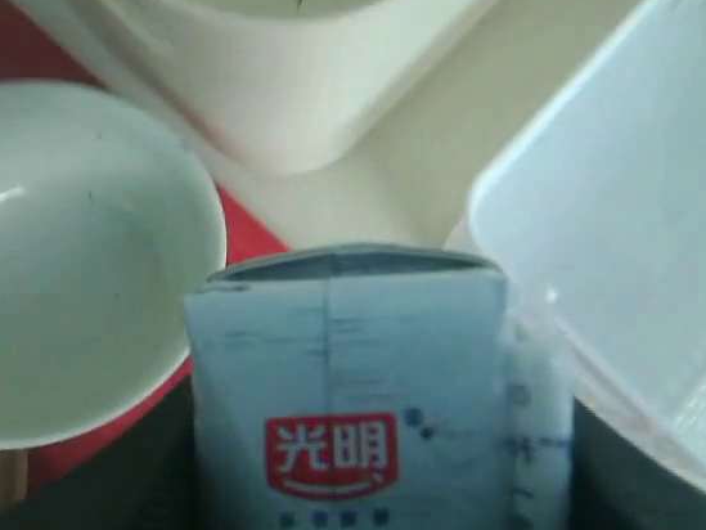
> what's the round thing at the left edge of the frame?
a white bowl
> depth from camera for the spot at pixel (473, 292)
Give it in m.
Estimated at 0.076 metres.
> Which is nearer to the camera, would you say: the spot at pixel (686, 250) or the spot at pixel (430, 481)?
The nearer one is the spot at pixel (430, 481).
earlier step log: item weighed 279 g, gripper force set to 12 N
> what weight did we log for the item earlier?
The logged weight was 279 g.
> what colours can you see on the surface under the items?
It's red on the left and off-white or cream towards the middle.
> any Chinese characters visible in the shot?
Yes, there are white Chinese characters on a red label.
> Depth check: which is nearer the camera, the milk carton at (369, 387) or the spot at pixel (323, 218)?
Closer: the milk carton at (369, 387)
